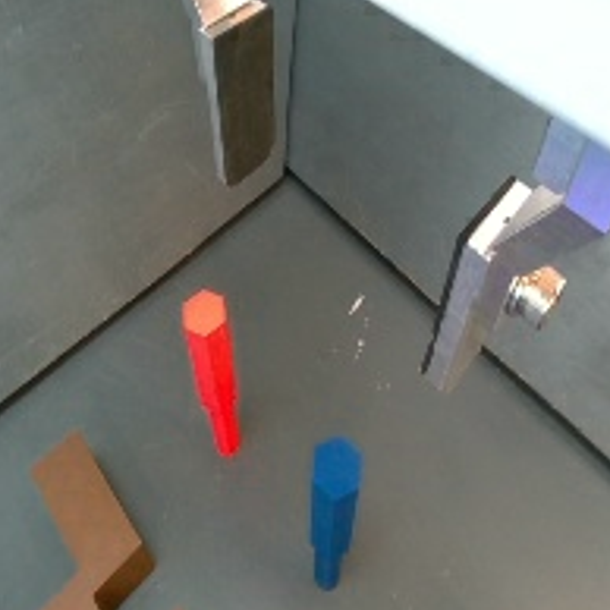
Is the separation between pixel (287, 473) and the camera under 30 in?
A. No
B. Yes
B
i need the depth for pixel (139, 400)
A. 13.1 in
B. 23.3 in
A
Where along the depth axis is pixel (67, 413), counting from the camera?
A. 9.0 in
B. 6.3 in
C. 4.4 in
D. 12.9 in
D
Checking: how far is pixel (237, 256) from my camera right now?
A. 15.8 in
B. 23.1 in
A
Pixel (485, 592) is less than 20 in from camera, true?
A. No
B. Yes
B
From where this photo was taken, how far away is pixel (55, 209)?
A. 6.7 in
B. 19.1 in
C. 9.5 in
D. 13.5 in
D
